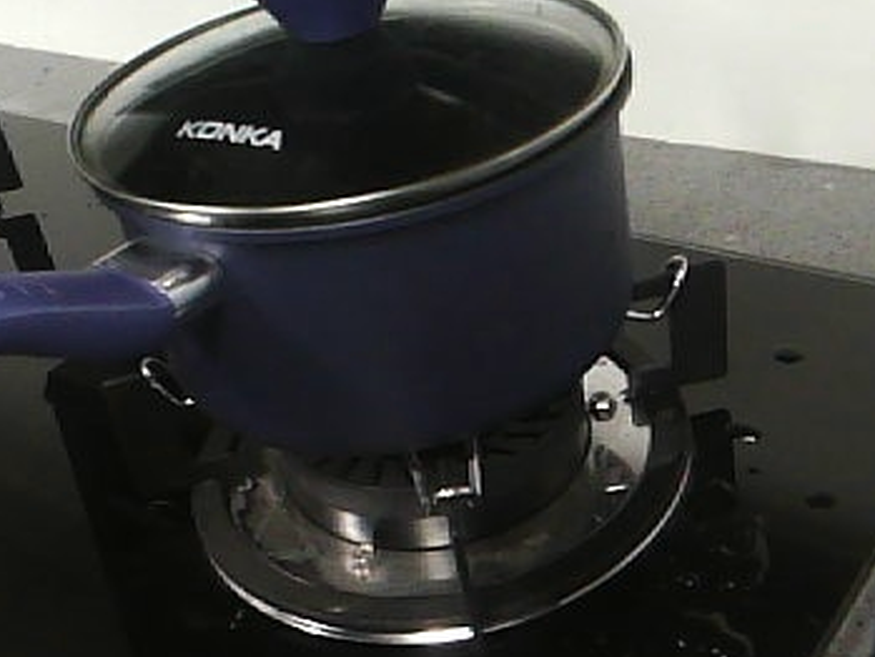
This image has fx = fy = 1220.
Question: right or left: the pot at [374, 221] position relative to gripper in the photo?
Answer: Left.

Question: Would a 4 inches advance along the gripper axis leave the fingertips short of the level of the pot at [374, 221]? (yes/no)
Answer: Yes.

